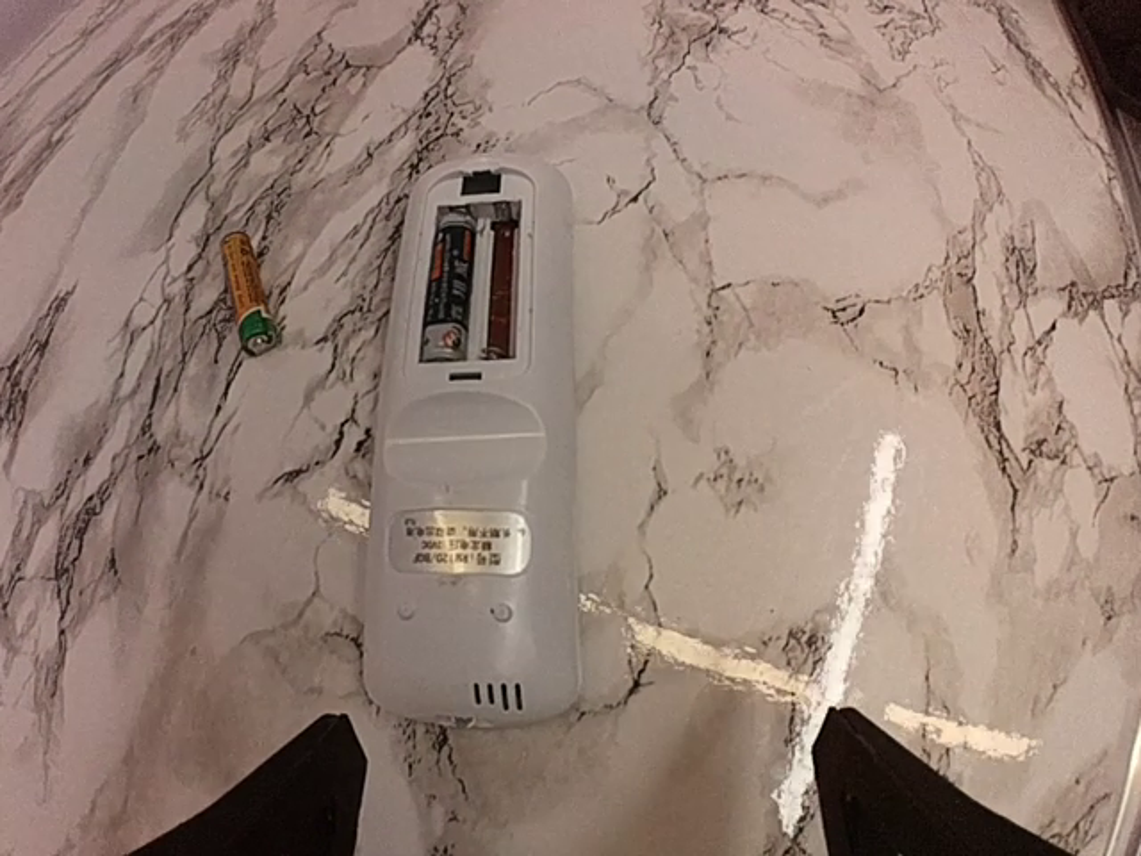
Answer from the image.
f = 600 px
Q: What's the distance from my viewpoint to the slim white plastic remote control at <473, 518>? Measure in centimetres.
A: The camera is 11.3 cm from the slim white plastic remote control at <473, 518>.
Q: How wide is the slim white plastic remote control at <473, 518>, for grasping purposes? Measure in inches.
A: Something like 1.7 in.
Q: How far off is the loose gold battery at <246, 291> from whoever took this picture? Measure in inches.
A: The depth is 5.8 in.
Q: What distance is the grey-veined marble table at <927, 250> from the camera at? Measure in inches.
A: 6.3 in or so.
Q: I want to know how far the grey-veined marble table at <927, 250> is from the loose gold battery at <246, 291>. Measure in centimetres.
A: That's roughly 20.2 cm.
